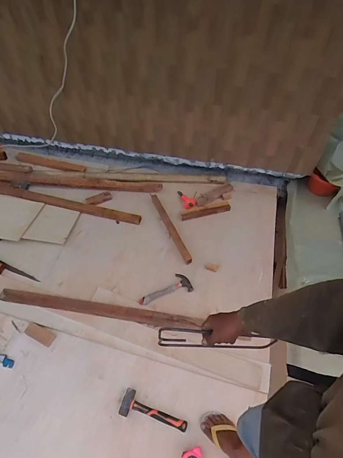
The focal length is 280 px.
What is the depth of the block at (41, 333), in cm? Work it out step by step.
Endpoints: (27, 325), (53, 341)
Actual span ≈ 15.3 cm
Span in pixels = sqrt((53 - 27)^2 + (341 - 325)^2) = 31 px
Distance = focal length * actual span / span in pixels = 280 * 15.3 / 31 = 138.2 cm
